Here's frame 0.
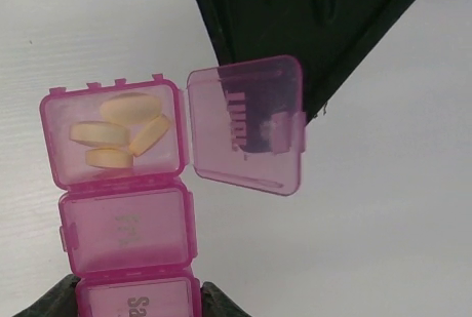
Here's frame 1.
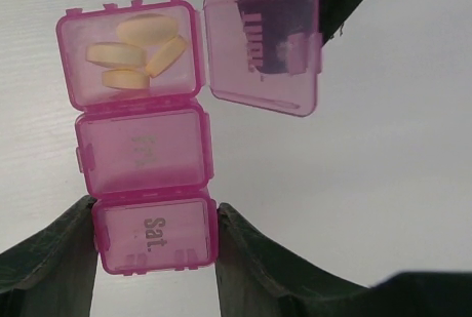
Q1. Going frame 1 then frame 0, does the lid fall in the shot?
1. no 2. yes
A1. 2

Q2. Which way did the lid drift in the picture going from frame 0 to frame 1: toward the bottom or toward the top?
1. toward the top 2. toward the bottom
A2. 1

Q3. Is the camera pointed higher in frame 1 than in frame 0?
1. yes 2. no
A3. 2

